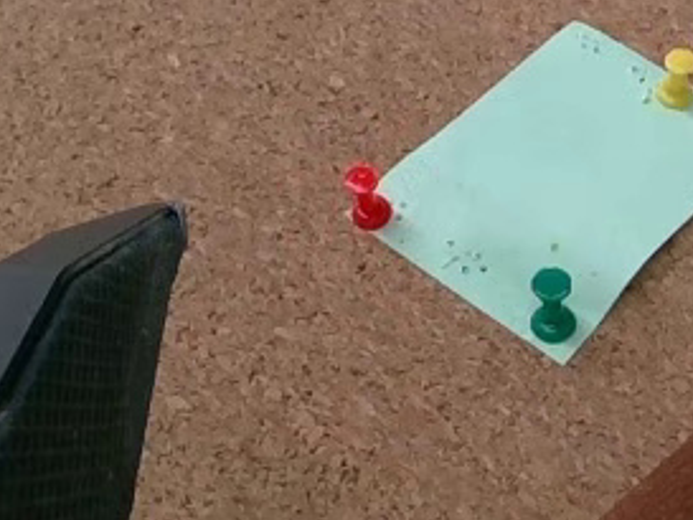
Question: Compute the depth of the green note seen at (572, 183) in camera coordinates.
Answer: about 7.5 inches

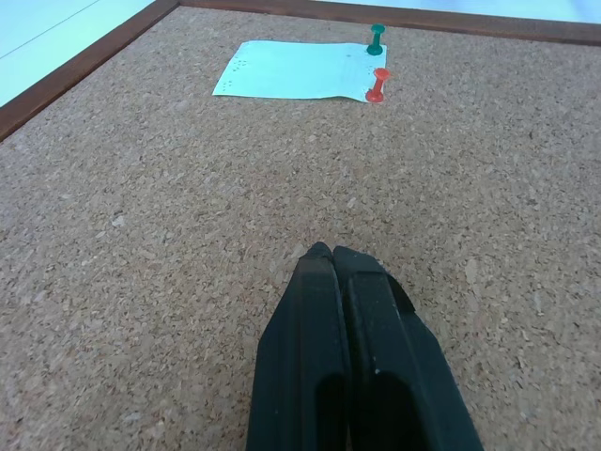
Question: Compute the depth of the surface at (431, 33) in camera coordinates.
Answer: about 7.4 inches

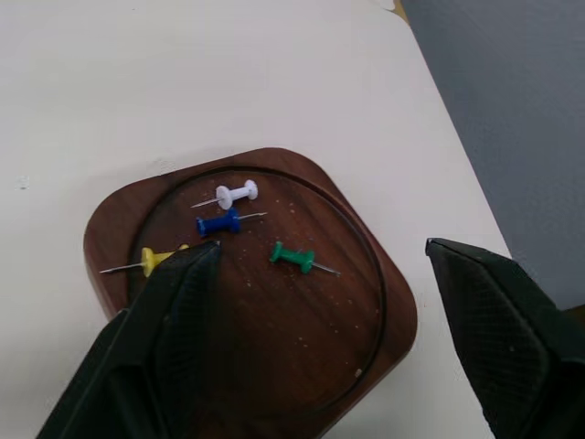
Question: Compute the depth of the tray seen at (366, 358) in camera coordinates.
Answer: about 4.6 inches

